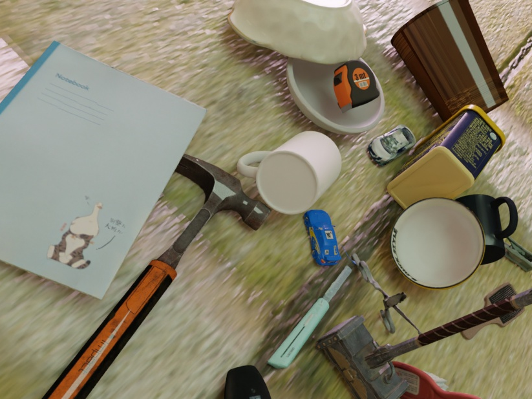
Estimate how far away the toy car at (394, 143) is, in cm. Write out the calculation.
Endpoints: (370, 158), (412, 131)
Real size ≈ 7.1 cm
Size in the image = √((412 − 370)² + (158 − 131)²) = 50 px
Focal length ≈ 590 px
Distance from the camera = focal length × real size / size in the image = 590 × 7.1 / 50 = 83.8 cm
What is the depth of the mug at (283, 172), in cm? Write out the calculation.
Endpoints: (257, 189), (341, 156)
Real size ≈ 10.5 cm
Size in the image = √((341 − 257)² + (189 − 156)²) = 90 px
Distance from the camera = focal length × real size / size in the image = 590 × 10.5 / 90 = 68.8 cm
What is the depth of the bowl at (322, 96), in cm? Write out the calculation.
Endpoints: (291, 96), (384, 96)
Real size ≈ 12.6 cm
Size in the image = 384 − 291 = 93 px
Distance from the camera = focal length × real size / size in the image = 590 × 12.6 / 93 = 79.9 cm
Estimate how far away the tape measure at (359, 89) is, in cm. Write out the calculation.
Endpoints: (345, 62), (362, 105)
Real size ≈ 6.0 cm
Size in the image = √((362 − 345)² + (105 − 62)²) = 46 px
Distance from the camera = focal length × real size / size in the image = 590 × 6.0 / 46 = 77.0 cm
